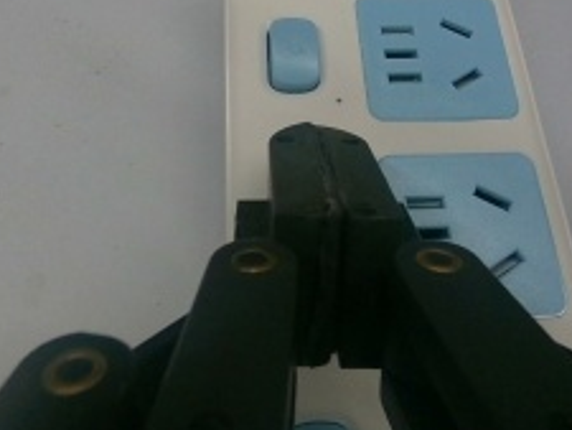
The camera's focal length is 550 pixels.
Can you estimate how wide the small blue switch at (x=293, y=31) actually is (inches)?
It's about 0.5 in across.
